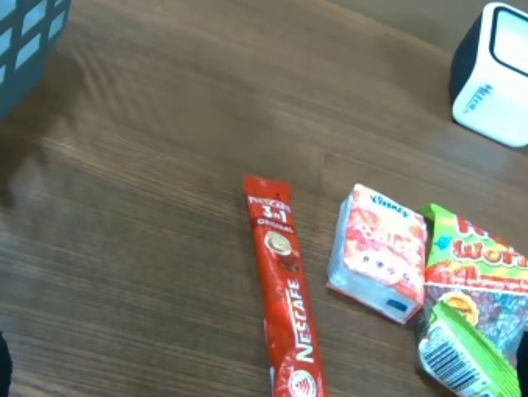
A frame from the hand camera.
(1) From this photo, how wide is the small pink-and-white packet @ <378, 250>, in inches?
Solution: roughly 2.2in
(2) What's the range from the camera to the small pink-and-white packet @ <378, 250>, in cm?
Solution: roughly 29.3cm
